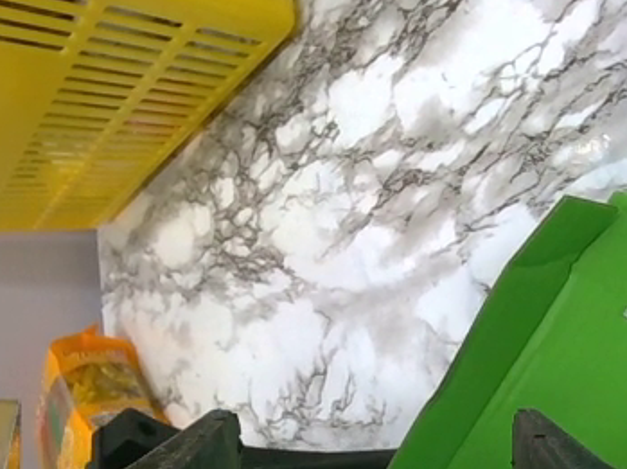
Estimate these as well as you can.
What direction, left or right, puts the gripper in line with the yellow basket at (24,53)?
Looks like left.
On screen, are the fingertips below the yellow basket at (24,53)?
Yes.
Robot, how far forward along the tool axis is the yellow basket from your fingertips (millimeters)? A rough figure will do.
Still 269 millimetres.
